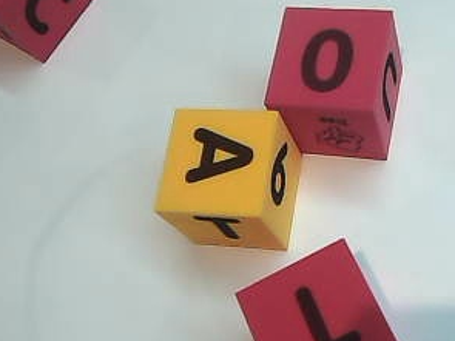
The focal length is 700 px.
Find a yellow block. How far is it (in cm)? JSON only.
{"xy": [227, 192], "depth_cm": 30.2}
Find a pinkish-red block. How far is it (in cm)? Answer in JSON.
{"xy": [323, 335], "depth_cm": 27.2}
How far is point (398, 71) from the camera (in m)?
0.34
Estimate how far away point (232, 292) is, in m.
0.34
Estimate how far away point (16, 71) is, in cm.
41.8
